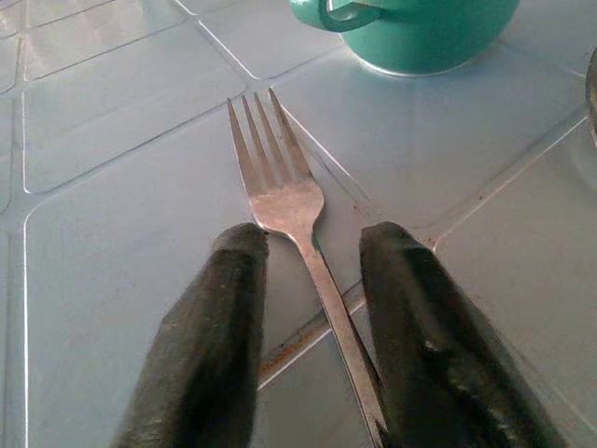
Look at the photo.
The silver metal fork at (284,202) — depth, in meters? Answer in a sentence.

Measured from the camera, the silver metal fork at (284,202) is 0.122 m away.

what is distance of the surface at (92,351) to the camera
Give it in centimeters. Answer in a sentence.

The camera is separated from the surface at (92,351) by 10.0 cm.

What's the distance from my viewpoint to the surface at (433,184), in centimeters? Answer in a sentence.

In this image, the depth of the surface at (433,184) is roughly 12.1 cm.

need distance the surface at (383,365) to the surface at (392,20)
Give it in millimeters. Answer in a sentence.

Between the surface at (383,365) and the surface at (392,20), the distance is 111 mm.

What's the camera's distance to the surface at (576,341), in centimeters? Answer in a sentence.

The surface at (576,341) is at a depth of 8.6 cm.

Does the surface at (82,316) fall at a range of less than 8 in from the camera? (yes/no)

yes

